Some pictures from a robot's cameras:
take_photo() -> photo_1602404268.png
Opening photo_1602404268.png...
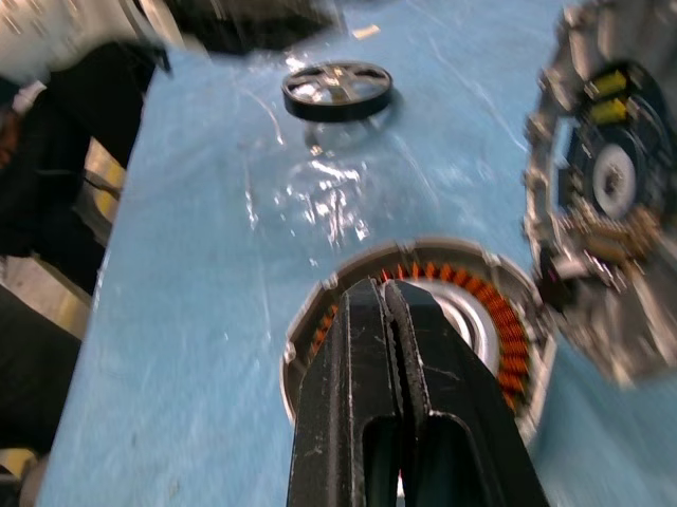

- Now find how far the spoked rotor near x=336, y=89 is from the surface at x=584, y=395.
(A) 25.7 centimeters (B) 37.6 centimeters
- (A) 25.7 centimeters
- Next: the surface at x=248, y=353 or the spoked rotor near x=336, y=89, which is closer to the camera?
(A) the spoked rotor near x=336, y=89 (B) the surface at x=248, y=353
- (B) the surface at x=248, y=353
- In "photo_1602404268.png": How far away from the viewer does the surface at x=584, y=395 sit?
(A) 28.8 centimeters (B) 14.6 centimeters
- (B) 14.6 centimeters
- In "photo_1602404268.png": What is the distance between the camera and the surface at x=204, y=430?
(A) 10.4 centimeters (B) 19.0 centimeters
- (B) 19.0 centimeters
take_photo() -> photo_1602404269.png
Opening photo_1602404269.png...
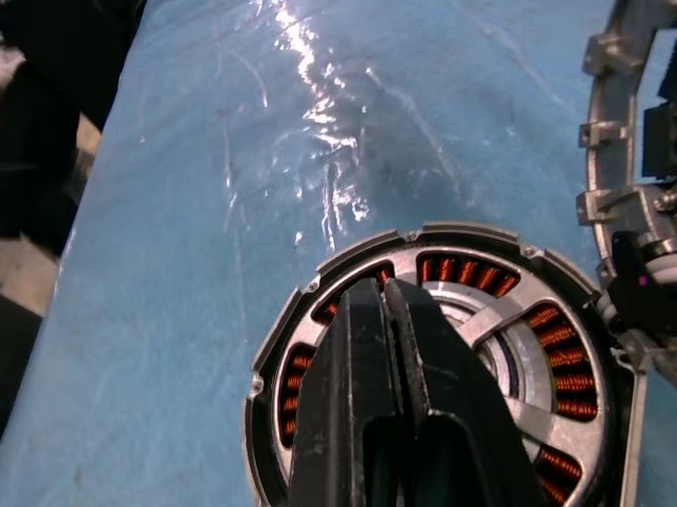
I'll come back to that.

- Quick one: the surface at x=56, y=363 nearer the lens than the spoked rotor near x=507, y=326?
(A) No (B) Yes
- (A) No
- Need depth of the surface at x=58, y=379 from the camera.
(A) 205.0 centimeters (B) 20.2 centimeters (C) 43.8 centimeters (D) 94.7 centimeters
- (B) 20.2 centimeters
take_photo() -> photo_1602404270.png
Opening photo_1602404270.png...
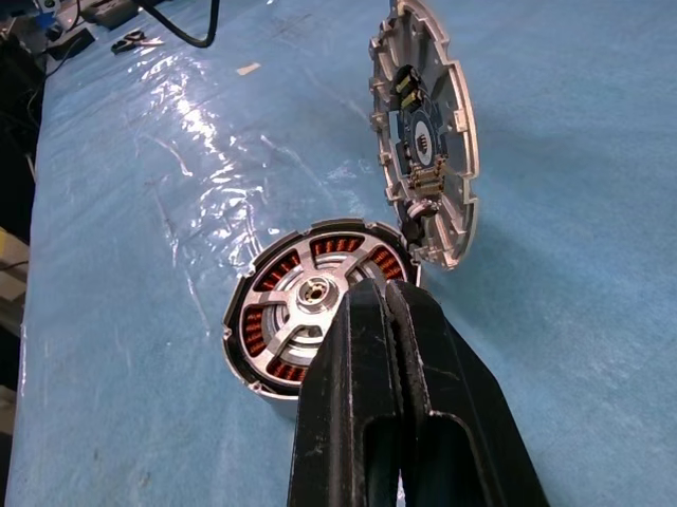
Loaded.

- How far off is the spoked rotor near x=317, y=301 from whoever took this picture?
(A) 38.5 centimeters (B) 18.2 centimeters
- (B) 18.2 centimeters
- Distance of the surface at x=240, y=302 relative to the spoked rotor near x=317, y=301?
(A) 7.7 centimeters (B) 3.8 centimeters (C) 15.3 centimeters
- (B) 3.8 centimeters
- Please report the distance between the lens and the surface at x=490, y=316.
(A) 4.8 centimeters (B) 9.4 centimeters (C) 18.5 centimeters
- (C) 18.5 centimeters
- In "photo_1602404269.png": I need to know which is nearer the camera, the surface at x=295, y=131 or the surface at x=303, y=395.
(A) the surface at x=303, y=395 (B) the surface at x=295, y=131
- (A) the surface at x=303, y=395
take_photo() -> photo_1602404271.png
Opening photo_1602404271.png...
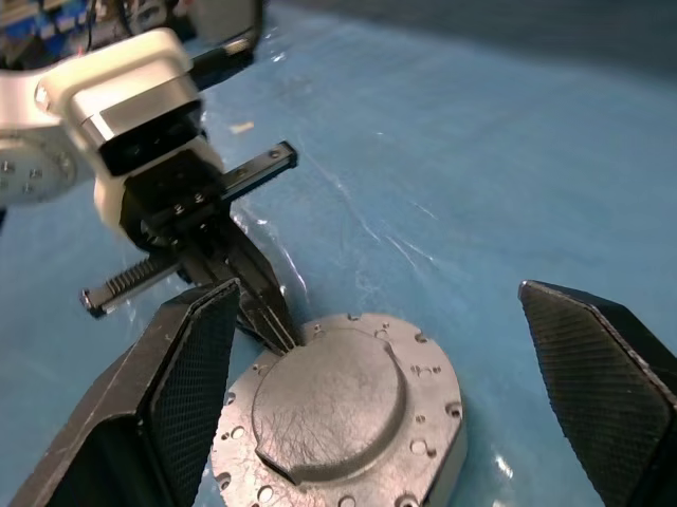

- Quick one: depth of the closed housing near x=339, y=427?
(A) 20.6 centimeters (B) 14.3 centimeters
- (B) 14.3 centimeters
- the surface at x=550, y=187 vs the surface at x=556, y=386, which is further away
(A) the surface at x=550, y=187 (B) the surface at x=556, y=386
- (A) the surface at x=550, y=187
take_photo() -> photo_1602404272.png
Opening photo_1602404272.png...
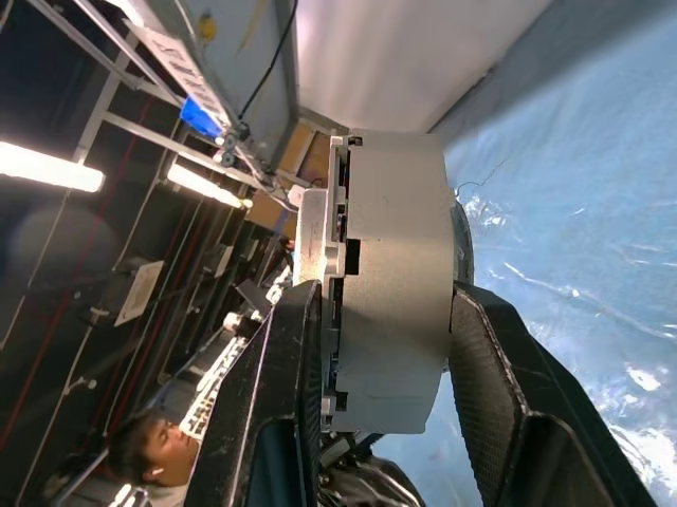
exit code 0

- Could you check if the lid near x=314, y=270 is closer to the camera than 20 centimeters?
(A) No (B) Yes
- (B) Yes
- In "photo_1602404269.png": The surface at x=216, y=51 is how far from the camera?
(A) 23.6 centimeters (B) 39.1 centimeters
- (B) 39.1 centimeters
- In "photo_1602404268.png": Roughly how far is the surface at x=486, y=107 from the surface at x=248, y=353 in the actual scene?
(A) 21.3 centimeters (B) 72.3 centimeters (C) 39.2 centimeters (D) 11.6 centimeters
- (A) 21.3 centimeters
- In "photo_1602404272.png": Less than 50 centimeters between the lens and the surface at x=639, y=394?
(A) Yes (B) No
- (A) Yes
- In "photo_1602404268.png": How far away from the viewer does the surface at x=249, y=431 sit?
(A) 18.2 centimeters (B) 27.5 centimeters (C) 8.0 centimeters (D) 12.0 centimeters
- (A) 18.2 centimeters
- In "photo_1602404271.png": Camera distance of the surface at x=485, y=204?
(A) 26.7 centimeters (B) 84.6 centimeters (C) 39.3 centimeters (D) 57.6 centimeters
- (A) 26.7 centimeters
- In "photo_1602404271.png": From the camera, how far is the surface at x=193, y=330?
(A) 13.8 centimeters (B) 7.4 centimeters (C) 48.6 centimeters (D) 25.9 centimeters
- (B) 7.4 centimeters
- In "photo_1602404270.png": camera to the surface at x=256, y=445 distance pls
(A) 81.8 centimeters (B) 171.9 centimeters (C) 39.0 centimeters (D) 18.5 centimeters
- (D) 18.5 centimeters
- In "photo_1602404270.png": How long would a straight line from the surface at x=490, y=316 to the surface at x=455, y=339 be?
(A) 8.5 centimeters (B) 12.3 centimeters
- (B) 12.3 centimeters
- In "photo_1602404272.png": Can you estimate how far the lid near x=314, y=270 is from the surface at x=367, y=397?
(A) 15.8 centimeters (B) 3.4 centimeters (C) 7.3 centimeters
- (B) 3.4 centimeters
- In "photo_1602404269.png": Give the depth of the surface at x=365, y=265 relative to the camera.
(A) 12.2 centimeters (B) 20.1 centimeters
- (A) 12.2 centimeters
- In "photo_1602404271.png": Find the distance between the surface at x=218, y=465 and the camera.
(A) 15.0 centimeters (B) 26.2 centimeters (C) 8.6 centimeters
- (A) 15.0 centimeters
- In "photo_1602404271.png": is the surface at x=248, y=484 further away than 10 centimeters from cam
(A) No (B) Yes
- (B) Yes
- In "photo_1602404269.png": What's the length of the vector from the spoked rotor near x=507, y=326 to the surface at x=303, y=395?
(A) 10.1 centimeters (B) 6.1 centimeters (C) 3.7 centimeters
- (B) 6.1 centimeters
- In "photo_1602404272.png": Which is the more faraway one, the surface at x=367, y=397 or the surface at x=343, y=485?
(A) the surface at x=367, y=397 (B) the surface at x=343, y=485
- (B) the surface at x=343, y=485
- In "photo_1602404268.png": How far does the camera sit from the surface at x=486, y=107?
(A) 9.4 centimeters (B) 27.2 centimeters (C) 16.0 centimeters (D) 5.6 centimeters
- (B) 27.2 centimeters
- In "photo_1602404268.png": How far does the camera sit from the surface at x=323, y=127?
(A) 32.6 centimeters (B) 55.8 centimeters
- (A) 32.6 centimeters
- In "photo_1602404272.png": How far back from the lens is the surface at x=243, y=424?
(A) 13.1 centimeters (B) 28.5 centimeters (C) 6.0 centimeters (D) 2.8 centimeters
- (C) 6.0 centimeters
